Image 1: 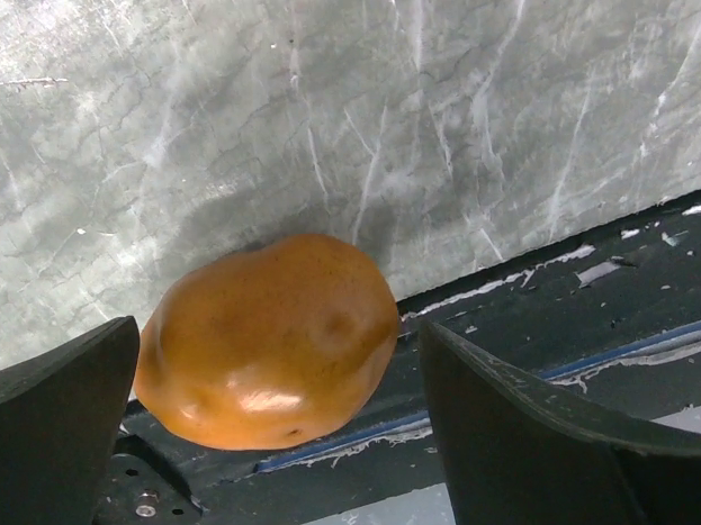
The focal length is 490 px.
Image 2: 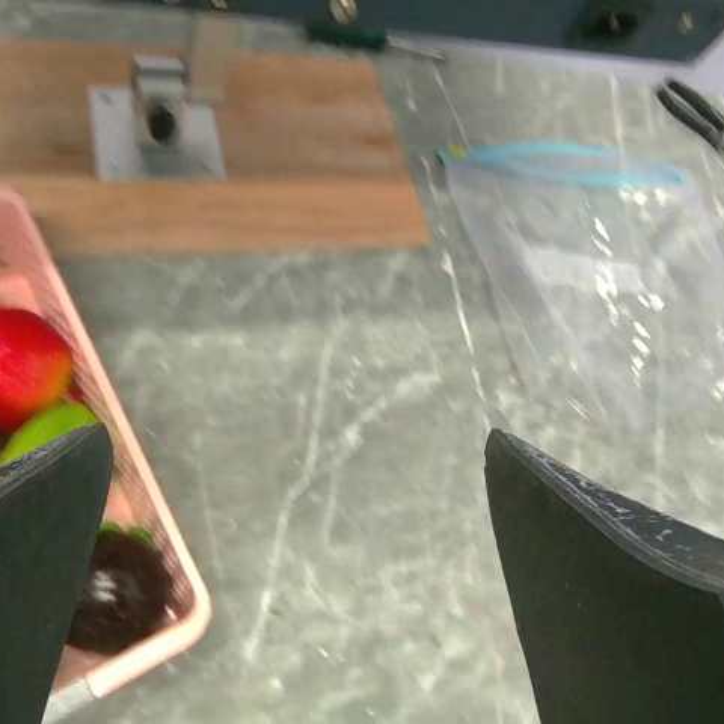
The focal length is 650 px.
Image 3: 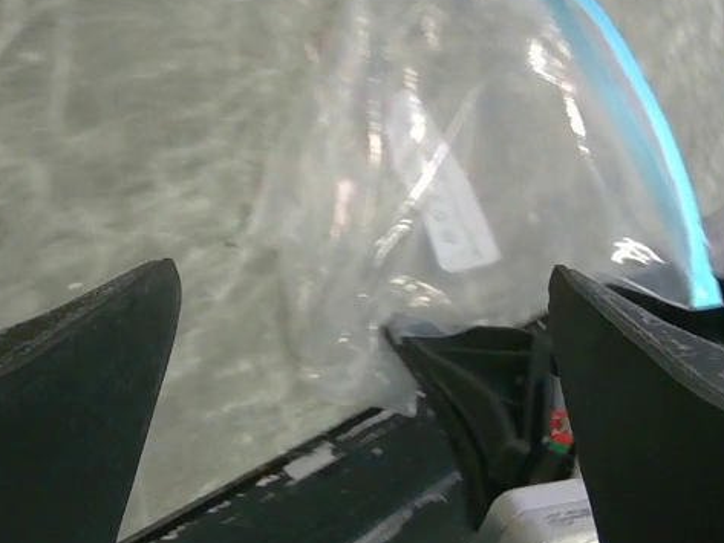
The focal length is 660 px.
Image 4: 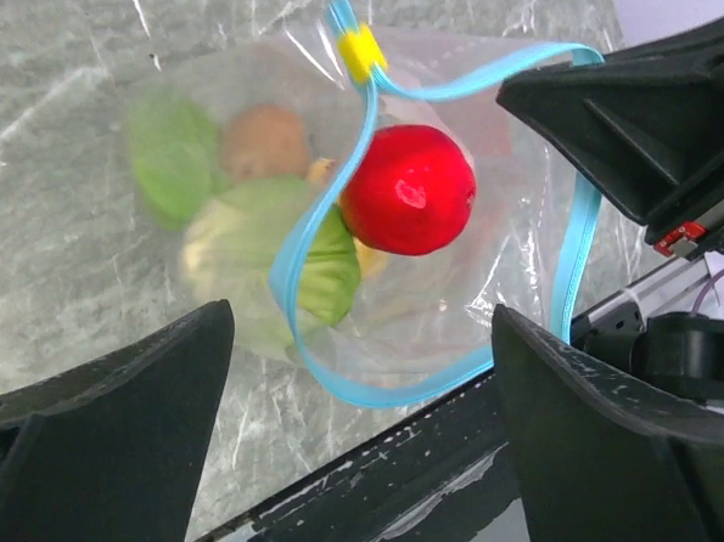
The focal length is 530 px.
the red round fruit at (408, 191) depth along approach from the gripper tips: 10.4 cm
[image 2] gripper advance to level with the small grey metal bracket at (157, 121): 37.2 cm
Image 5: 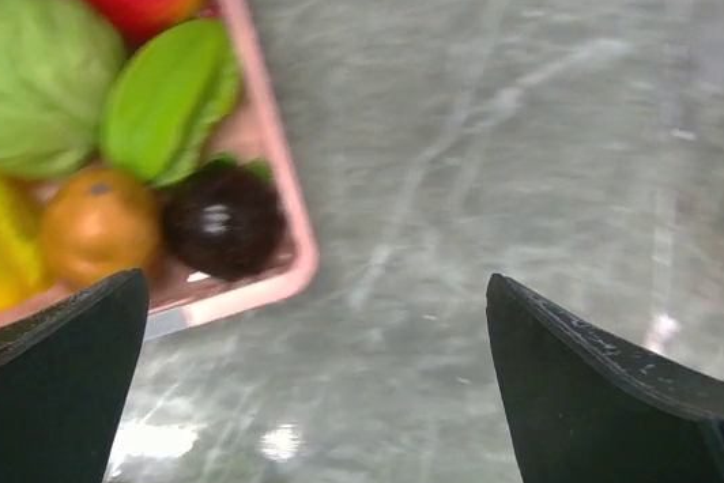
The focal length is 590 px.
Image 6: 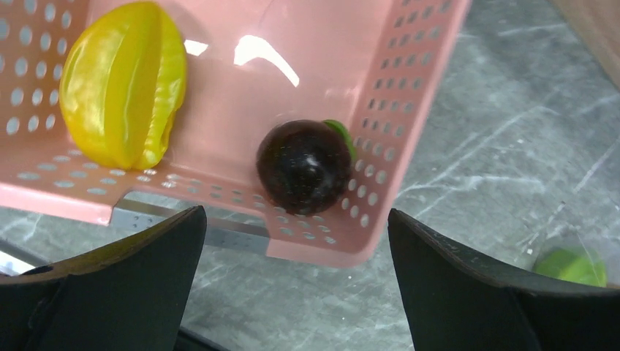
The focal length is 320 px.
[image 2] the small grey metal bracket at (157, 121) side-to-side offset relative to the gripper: 12.3 cm left
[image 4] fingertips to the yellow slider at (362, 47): 11.3 cm
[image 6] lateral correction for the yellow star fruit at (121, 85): 9.1 cm left
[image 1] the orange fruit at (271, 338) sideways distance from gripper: 0.1 cm left
